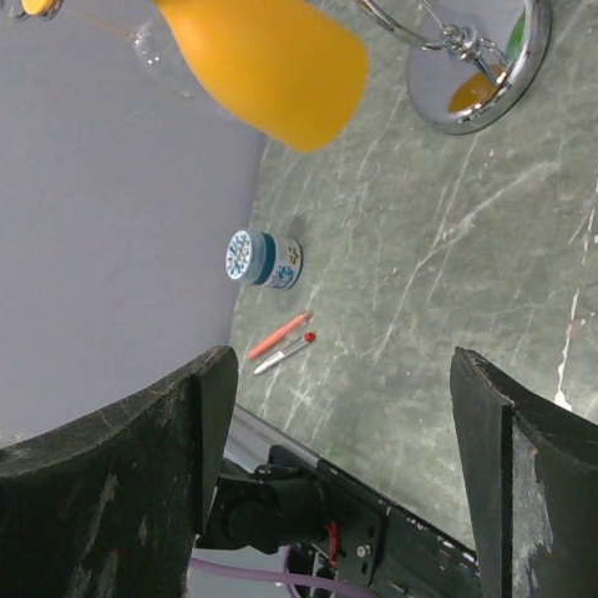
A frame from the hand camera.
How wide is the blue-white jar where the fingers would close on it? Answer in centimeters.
approx. 6.1 cm

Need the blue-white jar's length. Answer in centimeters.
approx. 8.8 cm

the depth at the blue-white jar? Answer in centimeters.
approx. 62.2 cm

